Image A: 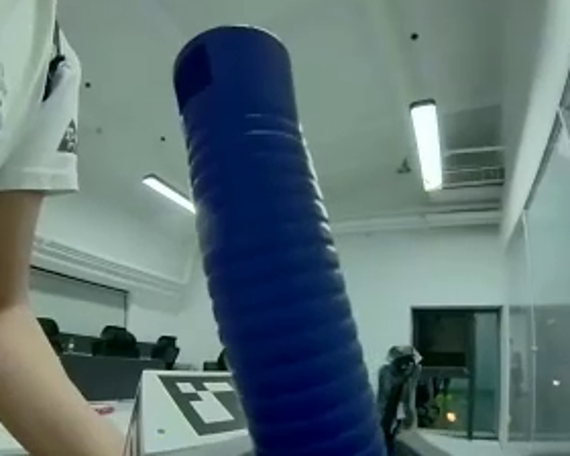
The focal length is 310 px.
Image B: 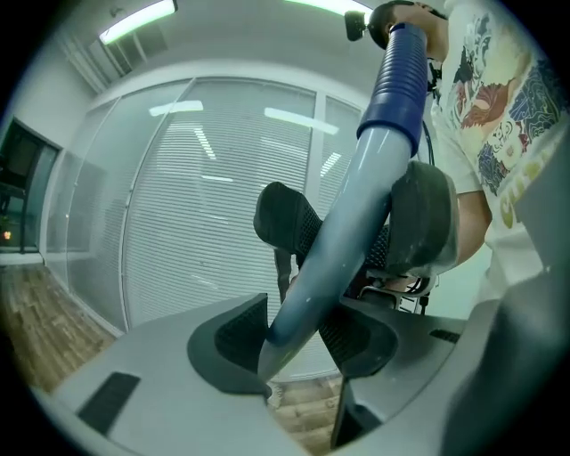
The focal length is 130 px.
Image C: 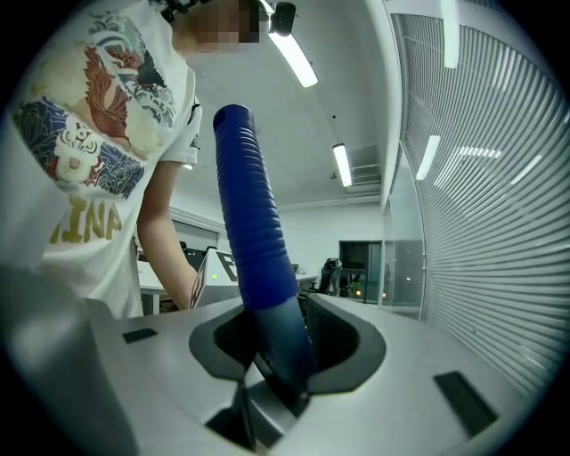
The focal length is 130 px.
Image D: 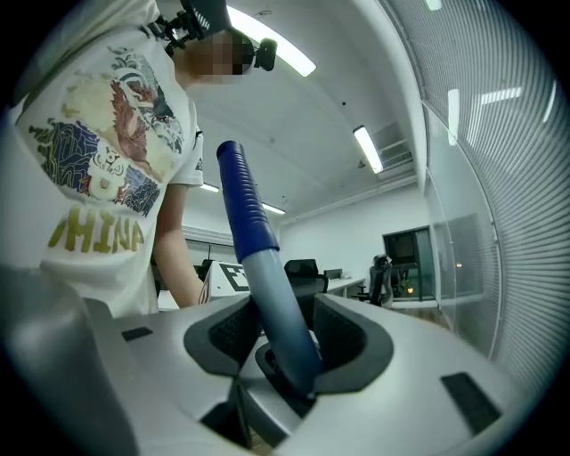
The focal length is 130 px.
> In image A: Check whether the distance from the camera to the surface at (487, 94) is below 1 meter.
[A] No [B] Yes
[A]
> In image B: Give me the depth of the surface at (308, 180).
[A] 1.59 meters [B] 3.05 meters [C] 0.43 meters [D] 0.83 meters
[D]
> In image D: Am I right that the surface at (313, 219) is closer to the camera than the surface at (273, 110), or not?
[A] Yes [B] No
[B]
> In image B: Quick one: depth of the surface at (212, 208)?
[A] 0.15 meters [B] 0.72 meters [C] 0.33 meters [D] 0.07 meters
[B]
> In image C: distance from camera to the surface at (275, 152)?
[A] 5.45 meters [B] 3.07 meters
[B]
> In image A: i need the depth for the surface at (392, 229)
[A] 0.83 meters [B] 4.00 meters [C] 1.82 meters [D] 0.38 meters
[B]
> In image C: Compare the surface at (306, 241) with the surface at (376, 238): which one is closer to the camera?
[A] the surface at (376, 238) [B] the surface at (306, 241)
[A]
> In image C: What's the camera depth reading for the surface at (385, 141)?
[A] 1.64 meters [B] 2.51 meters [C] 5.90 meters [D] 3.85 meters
[A]
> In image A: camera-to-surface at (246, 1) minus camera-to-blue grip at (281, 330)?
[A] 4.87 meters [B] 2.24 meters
[B]
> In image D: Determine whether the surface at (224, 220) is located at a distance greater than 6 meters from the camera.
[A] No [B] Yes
[A]
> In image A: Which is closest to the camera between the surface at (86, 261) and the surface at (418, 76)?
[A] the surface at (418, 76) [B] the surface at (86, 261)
[A]
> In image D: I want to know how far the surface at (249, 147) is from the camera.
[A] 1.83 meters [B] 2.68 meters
[B]
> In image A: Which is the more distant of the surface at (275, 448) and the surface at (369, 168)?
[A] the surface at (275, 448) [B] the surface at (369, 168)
[B]
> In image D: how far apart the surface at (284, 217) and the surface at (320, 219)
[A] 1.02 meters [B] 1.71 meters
[B]
